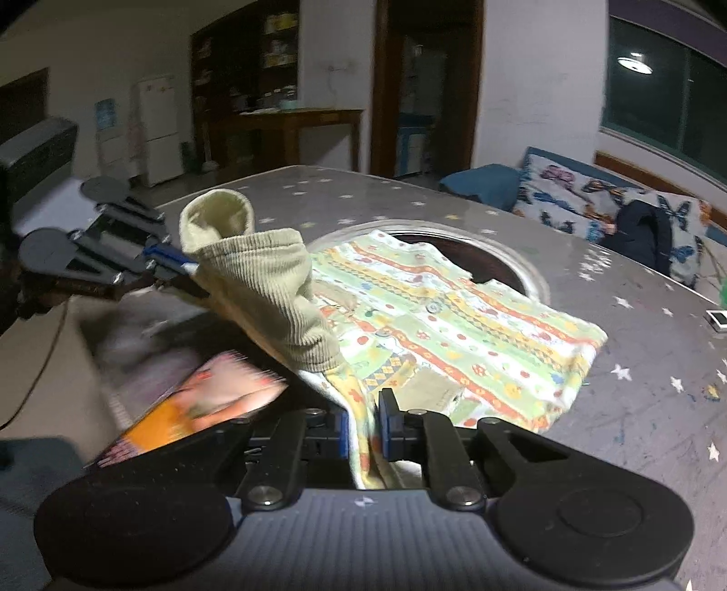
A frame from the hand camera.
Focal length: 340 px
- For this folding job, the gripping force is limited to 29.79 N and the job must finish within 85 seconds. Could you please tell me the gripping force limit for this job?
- The gripping force is limited to 29.79 N.
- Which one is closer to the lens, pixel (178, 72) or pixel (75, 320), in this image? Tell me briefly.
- Pixel (75, 320) is the nearer one.
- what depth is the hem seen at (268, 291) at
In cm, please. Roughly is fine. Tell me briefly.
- I'd say 16cm.
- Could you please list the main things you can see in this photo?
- I can see a pastel patterned garment with ribbed trim, a dark table surface with star shapes, black gripper parts, an orange and pink item, a sofa with patterned cushions, a wooden table, a doorway and a window.
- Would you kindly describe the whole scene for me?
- A pastel patterned garment is spread over a dark grey surface dotted with pale stars, and a black mechanical gripper on the left is at its beige ribbed part. Another black gripper is at the bottom edge of the view, near the lower part of the fabric. Behind the table are a sofa with patterned cushions, a doorway, a wooden table and a window.
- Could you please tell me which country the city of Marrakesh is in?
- Marrakesh is in Morocco.
